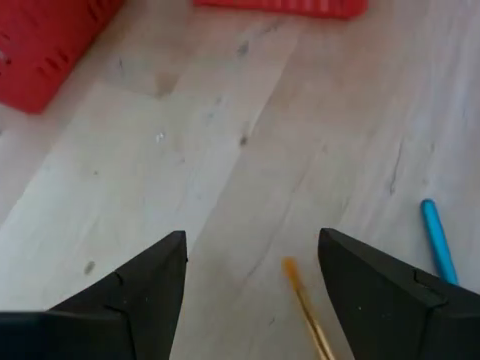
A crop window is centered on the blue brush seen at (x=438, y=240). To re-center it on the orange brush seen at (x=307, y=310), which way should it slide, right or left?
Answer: left
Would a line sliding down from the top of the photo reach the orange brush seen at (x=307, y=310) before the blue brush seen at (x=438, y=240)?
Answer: no
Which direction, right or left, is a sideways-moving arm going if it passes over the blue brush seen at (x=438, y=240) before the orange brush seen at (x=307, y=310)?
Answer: left
